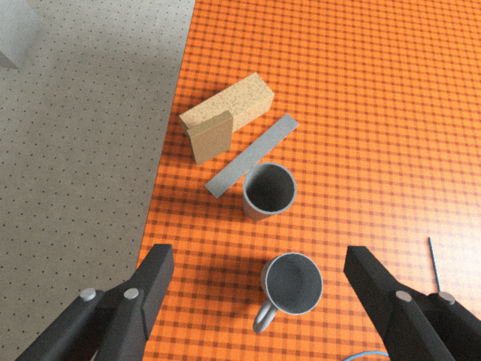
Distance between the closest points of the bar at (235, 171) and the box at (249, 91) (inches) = 1.1 inches
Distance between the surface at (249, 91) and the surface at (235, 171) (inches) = 5.3 inches
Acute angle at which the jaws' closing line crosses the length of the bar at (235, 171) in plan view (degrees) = 45°
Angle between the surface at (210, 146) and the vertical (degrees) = 0°
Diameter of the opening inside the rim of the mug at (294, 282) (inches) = 2.7 inches
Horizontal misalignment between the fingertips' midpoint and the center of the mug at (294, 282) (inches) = 3.0 inches
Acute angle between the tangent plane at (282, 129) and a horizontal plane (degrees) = 0°
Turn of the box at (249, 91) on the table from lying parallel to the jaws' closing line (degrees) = 37°
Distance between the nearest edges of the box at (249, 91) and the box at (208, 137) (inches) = 0.2 inches
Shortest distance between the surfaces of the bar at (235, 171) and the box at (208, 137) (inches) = 0.7 inches
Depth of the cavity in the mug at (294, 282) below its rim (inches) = 2.6 inches
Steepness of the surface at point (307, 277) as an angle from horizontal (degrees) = 86°
